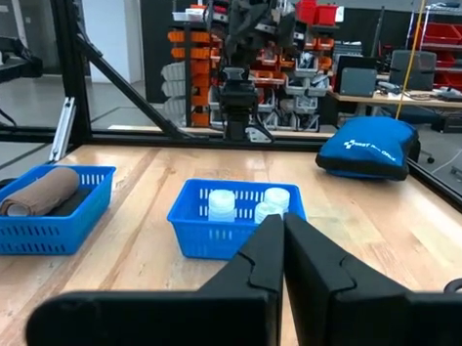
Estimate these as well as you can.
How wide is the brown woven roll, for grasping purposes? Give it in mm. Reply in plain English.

It measures about 38 millimeters.

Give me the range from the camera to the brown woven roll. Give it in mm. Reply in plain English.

Somewhere near 340 millimeters.

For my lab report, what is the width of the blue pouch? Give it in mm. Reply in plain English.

Close to 161 millimeters.

